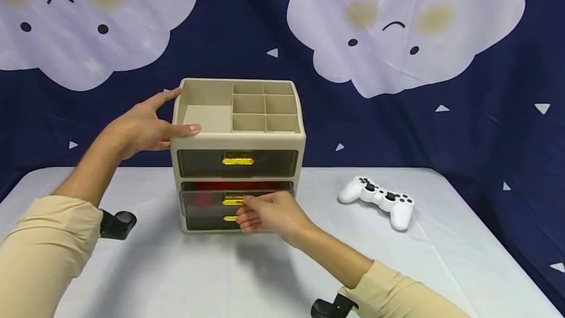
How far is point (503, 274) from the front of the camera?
639 mm

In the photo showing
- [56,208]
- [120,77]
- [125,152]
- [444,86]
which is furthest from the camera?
[444,86]

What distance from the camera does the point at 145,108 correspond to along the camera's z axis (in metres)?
0.439

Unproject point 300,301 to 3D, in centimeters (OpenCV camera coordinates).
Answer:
(2.7, 25.3, 54.7)

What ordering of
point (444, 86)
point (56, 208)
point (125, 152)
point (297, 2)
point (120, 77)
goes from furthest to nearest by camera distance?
1. point (444, 86)
2. point (120, 77)
3. point (297, 2)
4. point (125, 152)
5. point (56, 208)

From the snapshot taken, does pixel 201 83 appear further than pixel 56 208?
Yes

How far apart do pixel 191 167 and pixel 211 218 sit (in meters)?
0.135

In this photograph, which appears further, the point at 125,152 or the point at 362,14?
the point at 362,14

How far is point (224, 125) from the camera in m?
0.546

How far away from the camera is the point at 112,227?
0.351 m

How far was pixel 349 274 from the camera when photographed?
410 mm

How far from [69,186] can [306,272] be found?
41.9cm

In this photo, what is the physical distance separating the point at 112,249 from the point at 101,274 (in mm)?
56

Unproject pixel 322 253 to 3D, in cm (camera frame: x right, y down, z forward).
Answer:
(5.0, 13.2, 42.8)

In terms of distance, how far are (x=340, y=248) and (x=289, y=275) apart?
0.201 m

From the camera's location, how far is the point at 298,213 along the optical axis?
46.4 cm

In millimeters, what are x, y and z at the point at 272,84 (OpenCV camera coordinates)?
(-19, -151, 591)

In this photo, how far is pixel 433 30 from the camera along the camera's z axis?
62.5 centimetres

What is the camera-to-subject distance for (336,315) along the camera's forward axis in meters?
0.414

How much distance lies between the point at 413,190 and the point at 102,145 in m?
0.684

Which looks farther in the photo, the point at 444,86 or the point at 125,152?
the point at 444,86

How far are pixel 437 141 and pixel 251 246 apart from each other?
50.4 cm

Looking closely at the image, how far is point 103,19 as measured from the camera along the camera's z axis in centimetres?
53.7
